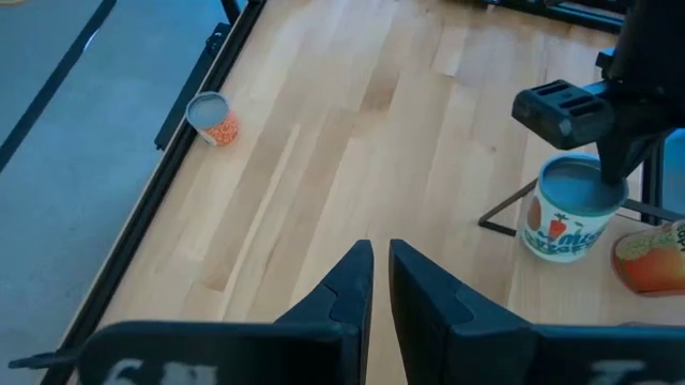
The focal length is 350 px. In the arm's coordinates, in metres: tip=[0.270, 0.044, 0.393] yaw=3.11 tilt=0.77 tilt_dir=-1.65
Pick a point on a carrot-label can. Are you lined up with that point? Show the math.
Carrot-label can: at (648, 252)
Where the gripper would land if lowered straight down: (340, 329)
Offset right in the image ≈ 0.282 m
Offset up in the image ≈ 0.055 m
Image right, in the arm's axes = (cos(yaw), sin(yaw)) = (cos(3.11), sin(3.11)) = (-1.000, 0.032)
Image up, in the arm's axes = (-sin(yaw), cos(yaw)) = (-0.032, -1.000)
Move = offset right × image right + offset up × image up = 0.282 × (-1.000, 0.032) + 0.055 × (-0.032, -1.000) = (-0.284, -0.046) m
Target = tip + move = (0.270, 0.044) + (-0.284, -0.046) = (-0.014, -0.002) m
Distance to move = √((-0.284)² + (-0.046)²) = 0.288 m
Lined up (within 0.02 m)? 0.288 ≥ 0.02, so no
